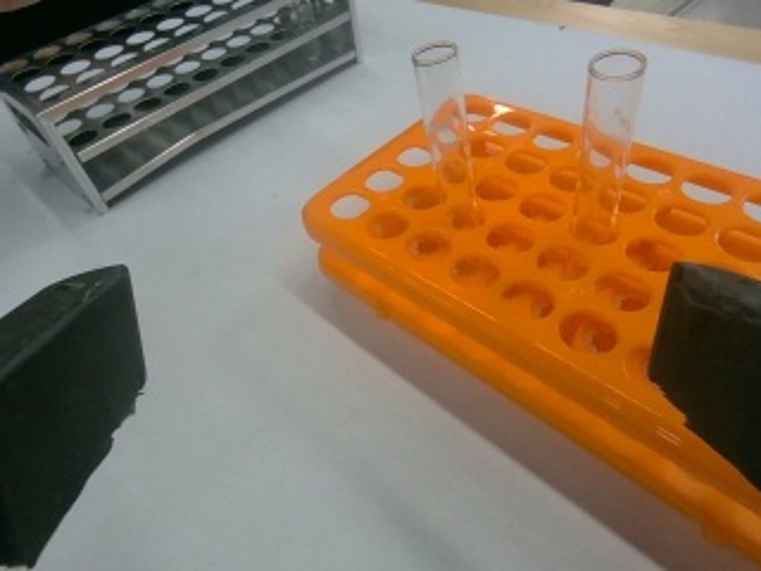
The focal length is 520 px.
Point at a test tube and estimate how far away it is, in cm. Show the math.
Location: (617, 70)
Opposite edges: (583, 142), (628, 149)
Size in the image = √((628 - 583)² + (149 - 142)²) = 46 px
Physical size ≈ 1.4 cm
Distance = focal length × physical size / size in the image = 520 × 1.4 / 46 = 15.8 cm
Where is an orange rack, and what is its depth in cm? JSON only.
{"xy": [531, 303], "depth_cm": 18.2}
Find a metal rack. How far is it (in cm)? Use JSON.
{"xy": [122, 93], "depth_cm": 33.3}
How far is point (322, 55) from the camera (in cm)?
40.7
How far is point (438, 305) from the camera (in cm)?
18.8
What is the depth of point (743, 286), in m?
0.073
